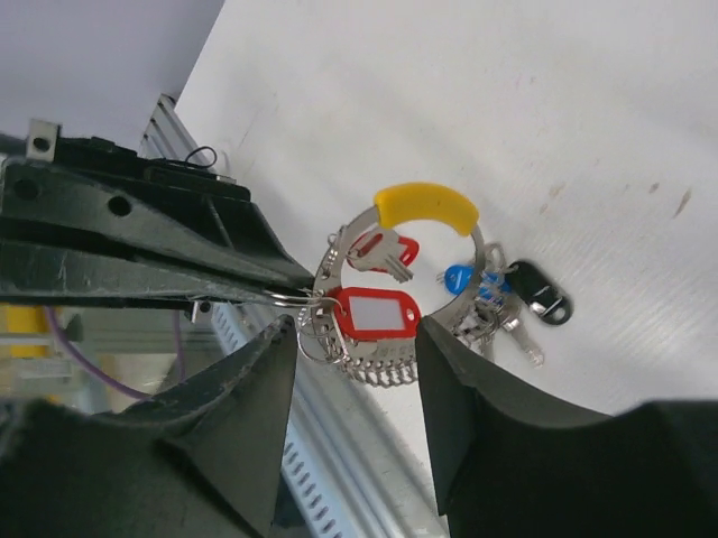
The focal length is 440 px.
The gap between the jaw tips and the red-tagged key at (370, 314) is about 1.2 in.
